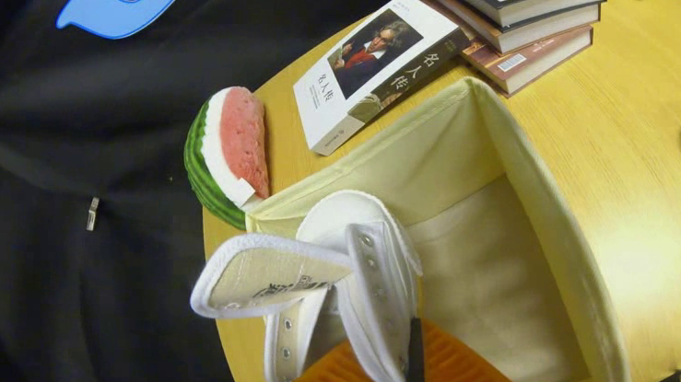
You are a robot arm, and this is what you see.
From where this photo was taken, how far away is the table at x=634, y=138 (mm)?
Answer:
202 mm
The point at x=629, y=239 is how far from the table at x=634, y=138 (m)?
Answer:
0.129 m
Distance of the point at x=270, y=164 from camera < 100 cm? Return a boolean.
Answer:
True
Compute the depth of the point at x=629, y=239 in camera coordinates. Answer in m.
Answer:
0.183 m
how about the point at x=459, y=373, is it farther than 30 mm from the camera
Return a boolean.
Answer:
True
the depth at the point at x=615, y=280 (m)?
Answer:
0.180 m
